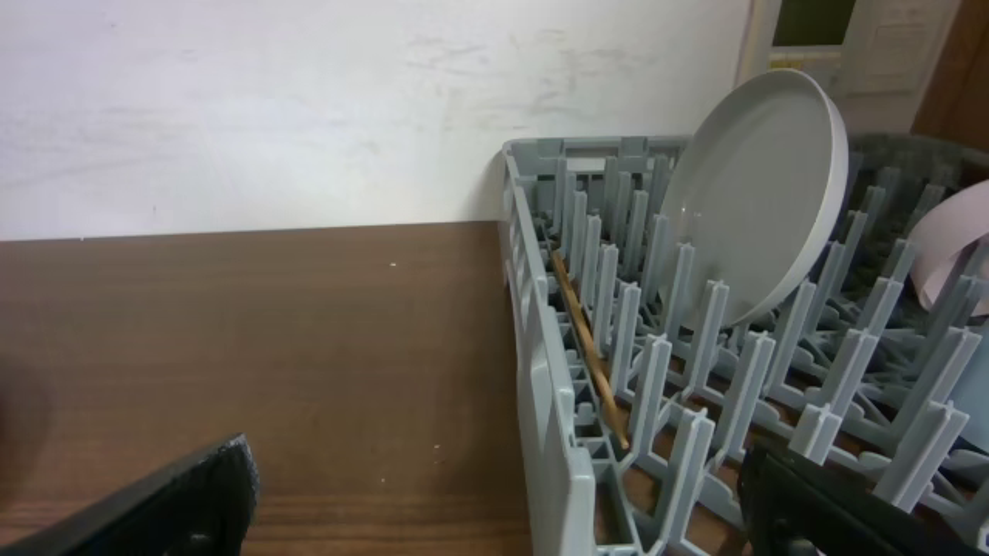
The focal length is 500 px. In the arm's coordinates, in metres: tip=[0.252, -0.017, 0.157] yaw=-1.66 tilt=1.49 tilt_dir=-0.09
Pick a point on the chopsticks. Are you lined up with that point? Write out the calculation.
Chopsticks: at (586, 342)
Where the gripper would land, going straight down: below the picture
Gap right in the picture ≈ 0.067 m
Gap up in the picture ≈ 0.234 m
Picture right, in the arm's axes = (cos(yaw), sin(yaw)) = (cos(-1.66), sin(-1.66)) = (-0.089, -0.996)
Picture up, in the arm's axes = (-sin(yaw), cos(yaw)) = (0.996, -0.089)
Move = gap right · picture right + gap up · picture up = 0.067 · (-0.089, -0.996) + 0.234 · (0.996, -0.089) = (0.227, -0.088) m
Goal = tip + move = (0.252, -0.017) + (0.227, -0.088) = (0.479, -0.105) m
Length of the move = √(0.227² + (-0.088)²) = 0.243 m
Lined up (within 0.02 m)? 0.243 ≥ 0.02, so no
